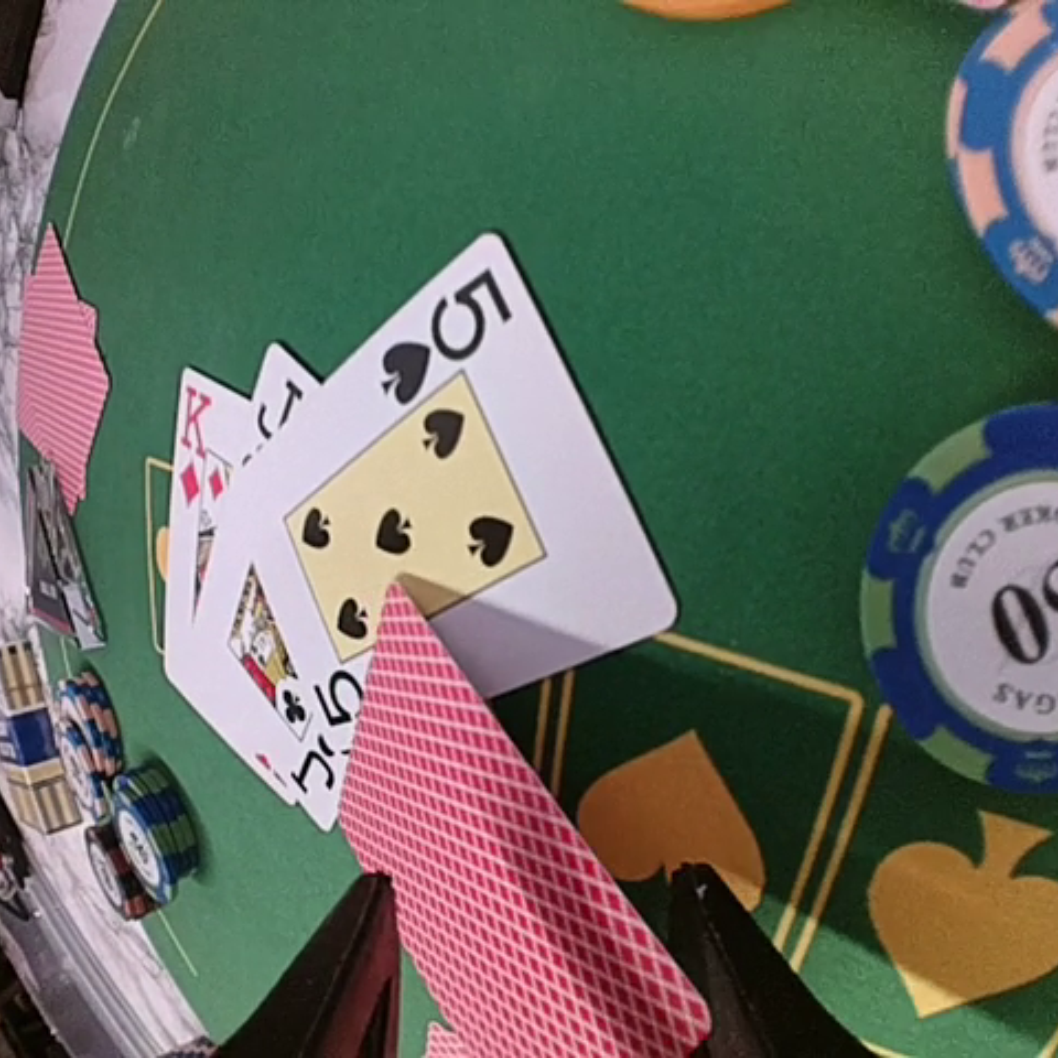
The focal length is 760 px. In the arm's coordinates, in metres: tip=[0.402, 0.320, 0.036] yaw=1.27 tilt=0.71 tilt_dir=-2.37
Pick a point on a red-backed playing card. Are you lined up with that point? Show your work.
Red-backed playing card: pixel (536, 957)
Where the gripper would land if it went straight down: (540, 905)
Gap right in the picture ≈ 0.000 m
Gap up in the picture ≈ -0.009 m
Picture right, in the arm's axes = (cos(yaw), sin(yaw)) = (cos(1.27), sin(1.27)) = (0.296, 0.955)
Picture up, in the arm's axes = (-sin(yaw), cos(yaw)) = (-0.955, 0.296)
Move = gap right × picture right + gap up × picture up = 0.000 × (0.296, 0.955) + (-0.009) × (-0.955, 0.296) = (0.009, -0.003) m
New position = tip + move = (0.402, 0.320) + (0.009, -0.003) = (0.411, 0.317) m
Length of the move = √(0.009² + (-0.003)²) = 0.009 m
Lined up (within 0.02 m)? 0.009 < 0.02, so yes
